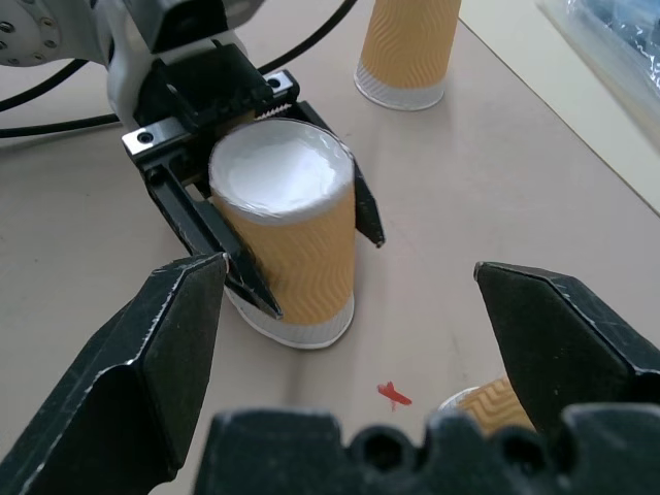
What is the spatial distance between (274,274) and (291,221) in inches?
1.16

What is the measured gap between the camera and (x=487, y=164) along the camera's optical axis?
281 mm

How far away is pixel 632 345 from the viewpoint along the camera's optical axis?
0.06m

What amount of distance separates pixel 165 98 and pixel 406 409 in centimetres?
16.8

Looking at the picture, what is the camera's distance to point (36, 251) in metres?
0.21

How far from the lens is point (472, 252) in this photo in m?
0.24

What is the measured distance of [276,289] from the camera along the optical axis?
17.3cm

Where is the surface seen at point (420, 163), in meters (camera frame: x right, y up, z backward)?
(0.062, 0.054, -0.276)

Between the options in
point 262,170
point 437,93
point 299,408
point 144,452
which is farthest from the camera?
point 437,93

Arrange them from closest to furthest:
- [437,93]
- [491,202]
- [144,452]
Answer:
[144,452] < [491,202] < [437,93]

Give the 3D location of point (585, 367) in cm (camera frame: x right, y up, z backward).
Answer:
(4.1, -2.0, -6.5)

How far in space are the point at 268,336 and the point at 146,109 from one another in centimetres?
11.5

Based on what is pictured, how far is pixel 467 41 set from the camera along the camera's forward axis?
1.216 ft

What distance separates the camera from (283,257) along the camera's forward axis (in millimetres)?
159

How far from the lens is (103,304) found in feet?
0.65

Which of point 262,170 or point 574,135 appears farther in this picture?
point 574,135

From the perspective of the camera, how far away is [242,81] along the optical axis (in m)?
0.17

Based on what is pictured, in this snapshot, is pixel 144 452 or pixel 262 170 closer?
pixel 144 452

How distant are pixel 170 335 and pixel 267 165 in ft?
0.33

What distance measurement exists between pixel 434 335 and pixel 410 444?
16.3 cm

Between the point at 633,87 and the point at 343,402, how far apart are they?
33.3 cm

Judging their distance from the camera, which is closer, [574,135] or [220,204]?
[220,204]

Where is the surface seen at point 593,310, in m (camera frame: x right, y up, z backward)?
(0.044, -0.011, -0.068)
